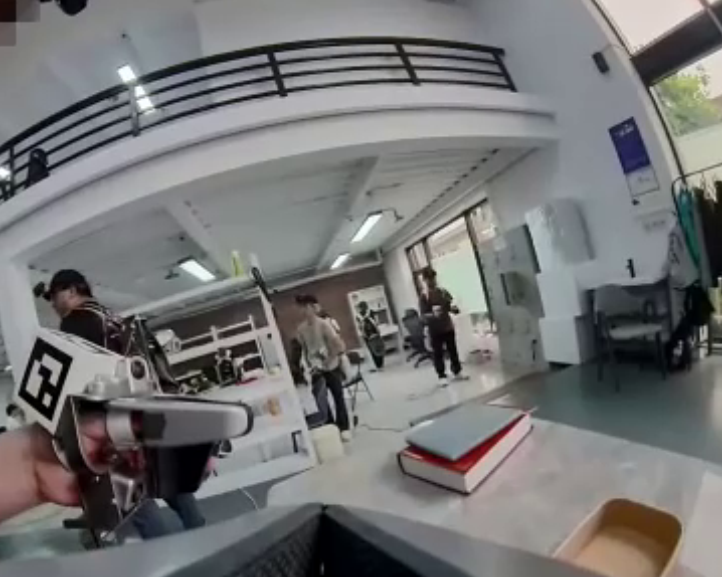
Input: which is deeper the spot at (405,413) or the spot at (423,127)
Output: the spot at (405,413)
Input: which is deeper the spot at (244,457) or the spot at (123,282)
Output: the spot at (123,282)
Input: which is deeper the spot at (250,475) or the spot at (503,344)
Output: the spot at (503,344)
Input: Tell me how far it is between the spot at (503,344) and the spot at (244,457).
Output: about 347 centimeters
Input: How distant is the spot at (250,475) from the spot at (592,332)?
Output: about 360 centimeters
Input: Range to the spot at (592,332)?
Output: about 276 centimeters
